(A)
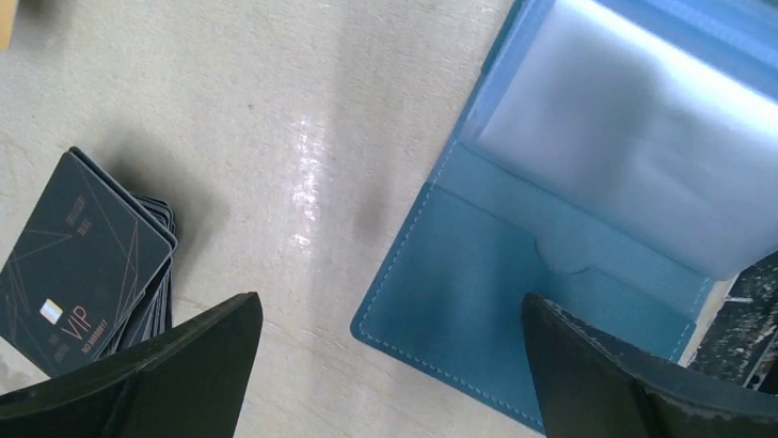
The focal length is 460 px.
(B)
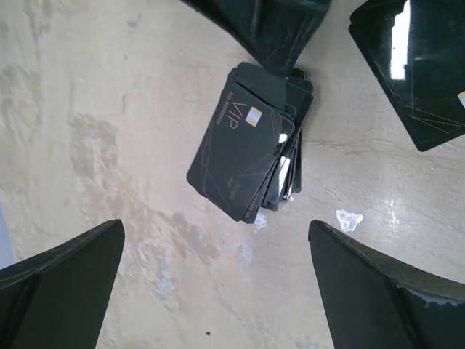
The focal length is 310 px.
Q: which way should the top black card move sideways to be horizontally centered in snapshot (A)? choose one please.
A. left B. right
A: B
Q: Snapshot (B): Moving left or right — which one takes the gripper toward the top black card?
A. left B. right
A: B
